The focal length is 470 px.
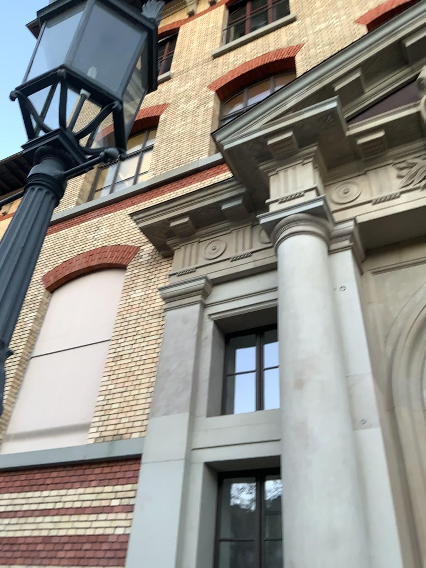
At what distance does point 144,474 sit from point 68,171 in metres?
3.92

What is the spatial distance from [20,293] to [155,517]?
3.91 meters

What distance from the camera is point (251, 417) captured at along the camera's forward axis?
4.84m

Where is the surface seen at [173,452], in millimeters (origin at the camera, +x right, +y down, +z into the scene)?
(-404, 1803, 4895)

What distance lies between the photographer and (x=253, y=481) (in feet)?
15.6

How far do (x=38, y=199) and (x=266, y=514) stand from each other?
413 cm

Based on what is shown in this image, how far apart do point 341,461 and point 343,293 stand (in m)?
1.71

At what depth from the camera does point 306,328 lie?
420 centimetres

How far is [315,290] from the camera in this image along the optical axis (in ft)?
14.7

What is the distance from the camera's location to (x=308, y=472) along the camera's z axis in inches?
135

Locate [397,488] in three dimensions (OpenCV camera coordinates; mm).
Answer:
(1510, 1713, 3863)

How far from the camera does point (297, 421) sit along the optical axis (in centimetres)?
370

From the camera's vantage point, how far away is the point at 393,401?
431 centimetres

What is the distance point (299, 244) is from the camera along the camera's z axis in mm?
4891

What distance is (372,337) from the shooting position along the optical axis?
483 centimetres

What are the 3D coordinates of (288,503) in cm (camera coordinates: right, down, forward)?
(55, 162, 340)
